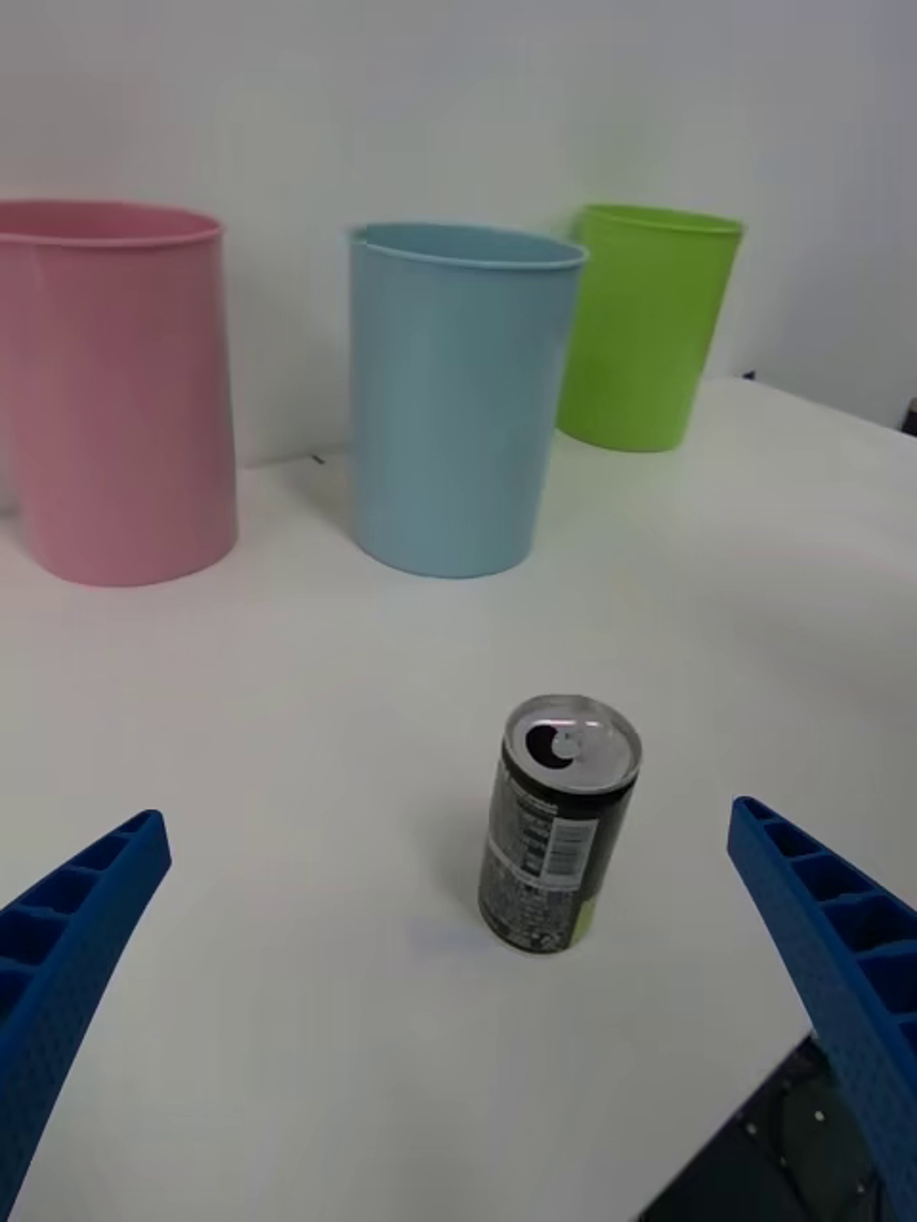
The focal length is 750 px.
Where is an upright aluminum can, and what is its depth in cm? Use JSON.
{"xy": [554, 821], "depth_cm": 27.3}
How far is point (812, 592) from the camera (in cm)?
59.1
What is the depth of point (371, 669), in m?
0.475
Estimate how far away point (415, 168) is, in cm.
65.4
